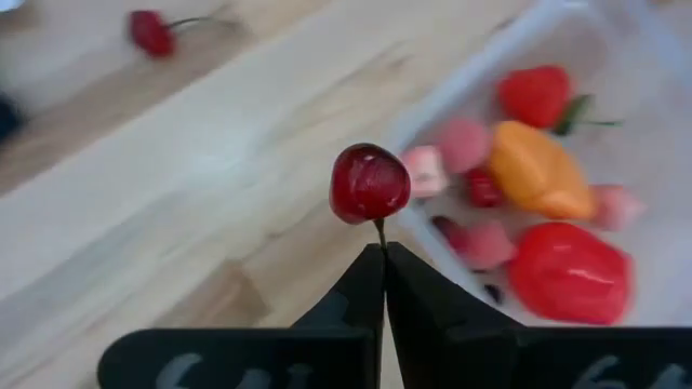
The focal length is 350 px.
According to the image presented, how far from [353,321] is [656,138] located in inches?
12.12

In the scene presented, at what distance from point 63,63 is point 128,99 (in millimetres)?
37

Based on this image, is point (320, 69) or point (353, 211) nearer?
point (353, 211)

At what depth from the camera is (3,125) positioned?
0.170m

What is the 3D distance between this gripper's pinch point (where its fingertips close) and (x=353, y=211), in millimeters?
20

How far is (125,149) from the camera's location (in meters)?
0.187

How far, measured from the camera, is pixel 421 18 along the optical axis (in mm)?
226

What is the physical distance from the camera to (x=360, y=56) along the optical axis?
0.216 meters

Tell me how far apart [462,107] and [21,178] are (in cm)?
25.1

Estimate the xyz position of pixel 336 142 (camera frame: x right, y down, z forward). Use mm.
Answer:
(-8, -34, 210)

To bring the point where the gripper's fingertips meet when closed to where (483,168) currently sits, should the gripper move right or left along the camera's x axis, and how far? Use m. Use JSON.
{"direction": "right", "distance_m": 0.069}

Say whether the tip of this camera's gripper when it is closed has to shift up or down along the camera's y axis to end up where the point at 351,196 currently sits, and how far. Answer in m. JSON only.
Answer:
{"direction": "up", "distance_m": 0.020}

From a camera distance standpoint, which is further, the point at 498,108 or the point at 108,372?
the point at 498,108

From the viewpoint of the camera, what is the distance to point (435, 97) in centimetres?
22.4

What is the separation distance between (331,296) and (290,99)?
0.159m

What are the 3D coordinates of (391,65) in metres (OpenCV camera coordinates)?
(0.027, -0.084, 0.220)

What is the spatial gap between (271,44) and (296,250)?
122 millimetres

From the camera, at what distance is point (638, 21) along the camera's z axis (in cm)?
26.1

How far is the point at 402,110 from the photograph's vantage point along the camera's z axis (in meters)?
0.219

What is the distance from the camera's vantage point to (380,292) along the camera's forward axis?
7.3 centimetres

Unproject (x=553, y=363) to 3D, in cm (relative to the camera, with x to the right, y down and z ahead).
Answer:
(2.1, 1.7, 3.6)

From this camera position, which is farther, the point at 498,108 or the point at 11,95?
the point at 498,108

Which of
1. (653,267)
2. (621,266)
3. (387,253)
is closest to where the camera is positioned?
(387,253)

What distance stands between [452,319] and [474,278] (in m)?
0.163

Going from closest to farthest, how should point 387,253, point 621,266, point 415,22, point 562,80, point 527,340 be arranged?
point 527,340, point 387,253, point 621,266, point 562,80, point 415,22

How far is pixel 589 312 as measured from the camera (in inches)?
6.78

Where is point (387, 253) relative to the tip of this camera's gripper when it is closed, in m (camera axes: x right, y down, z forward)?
(0.000, -0.004, -0.012)
